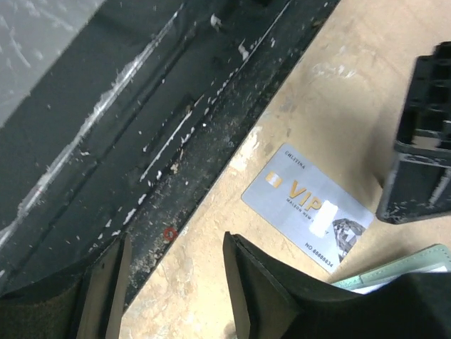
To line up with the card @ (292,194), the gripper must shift right.
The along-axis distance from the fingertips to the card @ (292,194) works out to 71 millimetres.
